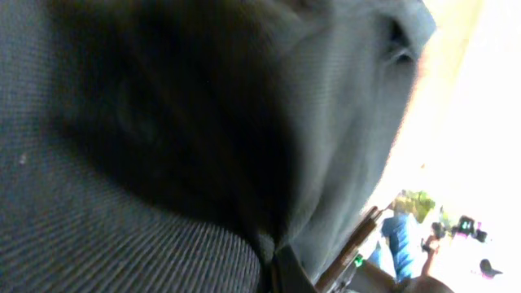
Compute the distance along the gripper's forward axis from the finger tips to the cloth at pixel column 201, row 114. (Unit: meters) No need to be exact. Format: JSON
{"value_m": 0.05}
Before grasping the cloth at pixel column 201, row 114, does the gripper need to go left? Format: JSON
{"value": true}
